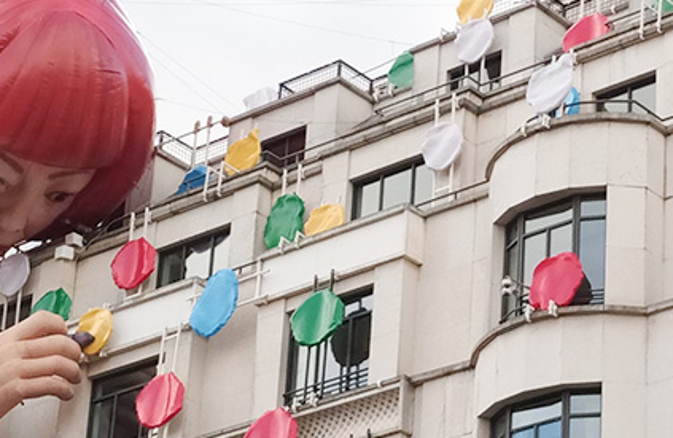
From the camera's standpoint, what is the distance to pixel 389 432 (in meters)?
32.6

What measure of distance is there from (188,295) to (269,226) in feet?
5.50

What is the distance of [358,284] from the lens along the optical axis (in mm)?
34708

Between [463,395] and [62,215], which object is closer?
[463,395]

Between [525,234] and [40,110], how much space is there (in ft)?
27.2

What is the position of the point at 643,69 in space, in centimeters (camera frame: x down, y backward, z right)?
(-218, -3420, 448)

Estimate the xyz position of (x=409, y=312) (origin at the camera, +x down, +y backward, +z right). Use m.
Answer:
(1.36, -33.86, 1.06)

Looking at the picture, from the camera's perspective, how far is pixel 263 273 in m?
36.0

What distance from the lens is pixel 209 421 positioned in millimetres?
35809

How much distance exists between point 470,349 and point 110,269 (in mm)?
8471

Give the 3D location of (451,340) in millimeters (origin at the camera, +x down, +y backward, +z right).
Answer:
(1716, -33168, 1626)

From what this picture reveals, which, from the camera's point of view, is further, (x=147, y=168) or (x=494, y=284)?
(x=147, y=168)

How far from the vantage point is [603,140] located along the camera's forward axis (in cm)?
3205

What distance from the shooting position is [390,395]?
32.9m

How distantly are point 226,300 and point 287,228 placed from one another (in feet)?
5.47

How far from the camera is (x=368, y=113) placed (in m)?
41.1

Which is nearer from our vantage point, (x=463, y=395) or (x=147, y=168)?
(x=463, y=395)

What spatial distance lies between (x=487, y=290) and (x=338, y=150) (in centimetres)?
531

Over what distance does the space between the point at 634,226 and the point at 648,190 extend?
64 cm

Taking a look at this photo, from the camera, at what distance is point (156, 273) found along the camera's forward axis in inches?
1525

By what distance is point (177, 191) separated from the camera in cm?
4041
